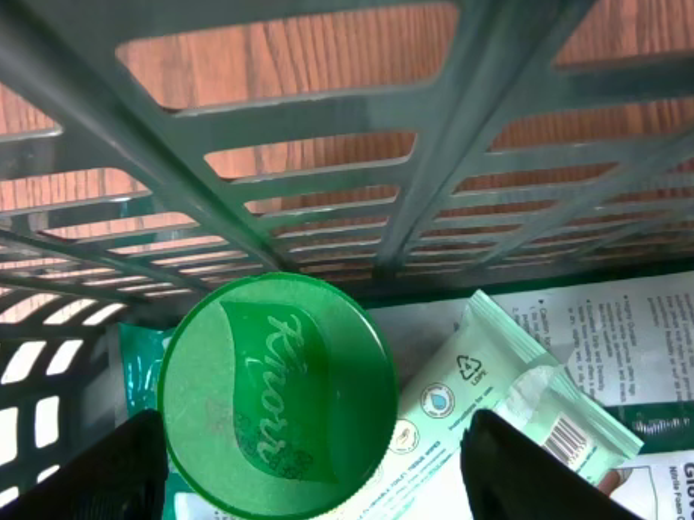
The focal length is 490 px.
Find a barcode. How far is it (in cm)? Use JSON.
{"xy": [566, 443], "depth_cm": 18.8}
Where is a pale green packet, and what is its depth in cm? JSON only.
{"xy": [545, 405], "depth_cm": 19.1}
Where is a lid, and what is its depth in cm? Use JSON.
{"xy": [275, 390], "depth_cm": 13.4}
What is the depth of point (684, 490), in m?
0.195
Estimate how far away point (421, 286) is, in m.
0.205
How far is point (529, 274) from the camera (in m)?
0.201
